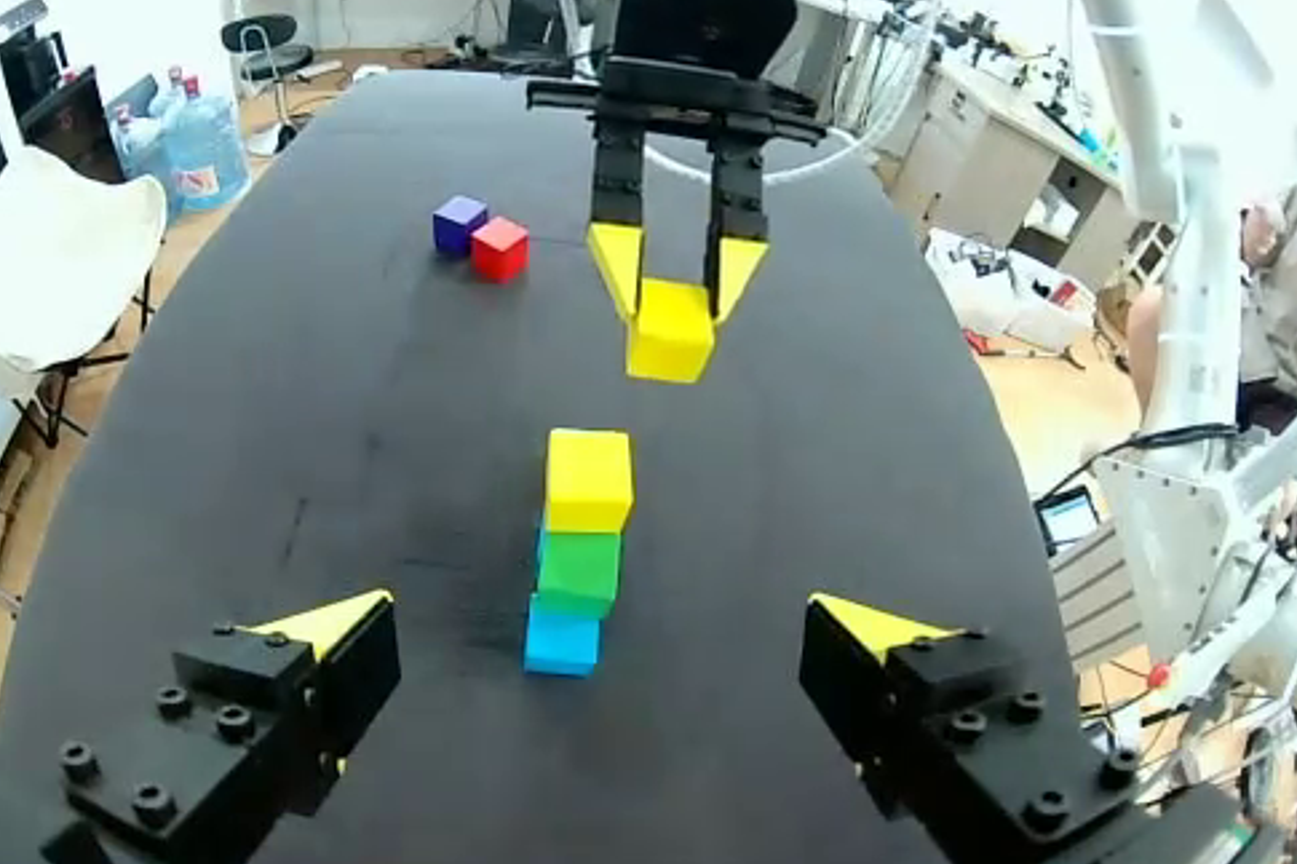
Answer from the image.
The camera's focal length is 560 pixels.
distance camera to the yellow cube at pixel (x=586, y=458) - 8.4 inches
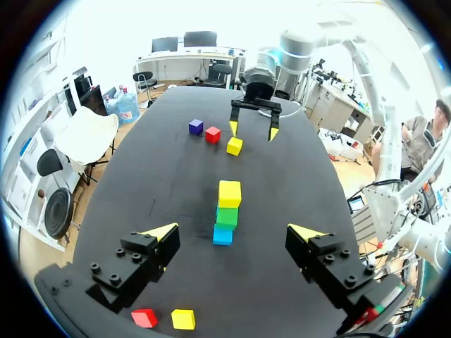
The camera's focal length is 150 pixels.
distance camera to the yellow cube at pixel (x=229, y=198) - 8.0 inches
